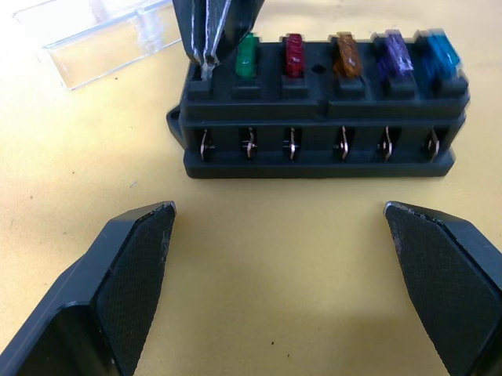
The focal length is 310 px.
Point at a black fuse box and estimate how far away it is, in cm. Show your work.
Pixel: (319, 124)
Edge pixels: (317, 42), (319, 177)
Span in the image = sqrt((319 - 317)^2 + (177 - 42)^2) = 135 px
Real span: about 4.8 cm
Depth = focal length * real span / span in the image = 310 * 4.8 / 135 = 11.0 cm
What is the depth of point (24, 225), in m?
0.107
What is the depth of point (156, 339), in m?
0.086
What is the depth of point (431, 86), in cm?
9.9
